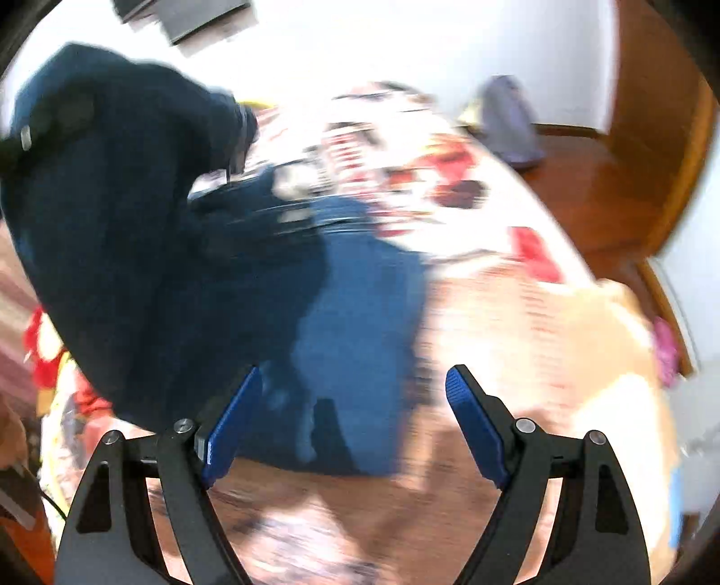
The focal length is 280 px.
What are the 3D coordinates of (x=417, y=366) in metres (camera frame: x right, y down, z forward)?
(0.050, 0.050, 0.198)

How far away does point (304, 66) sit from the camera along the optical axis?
0.92m

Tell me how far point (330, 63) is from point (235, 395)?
1.38 m

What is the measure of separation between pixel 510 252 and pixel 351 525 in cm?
31.9

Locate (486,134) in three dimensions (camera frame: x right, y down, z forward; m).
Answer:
(0.626, -0.763, 1.009)

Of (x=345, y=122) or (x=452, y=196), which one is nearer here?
(x=452, y=196)

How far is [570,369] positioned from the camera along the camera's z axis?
168 mm

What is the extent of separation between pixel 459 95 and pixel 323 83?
2.263 ft

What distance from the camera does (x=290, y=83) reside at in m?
0.98

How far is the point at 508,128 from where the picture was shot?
0.95 m

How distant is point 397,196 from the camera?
1.215 feet

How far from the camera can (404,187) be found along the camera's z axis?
37.7 cm

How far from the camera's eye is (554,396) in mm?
164

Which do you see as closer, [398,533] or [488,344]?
[398,533]

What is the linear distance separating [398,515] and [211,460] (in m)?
0.14

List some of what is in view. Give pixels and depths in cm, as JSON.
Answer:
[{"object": "patterned cloth bedcover", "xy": [495, 288], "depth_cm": 22.9}]

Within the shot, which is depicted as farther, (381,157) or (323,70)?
(323,70)

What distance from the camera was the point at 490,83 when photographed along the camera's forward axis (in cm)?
90.2
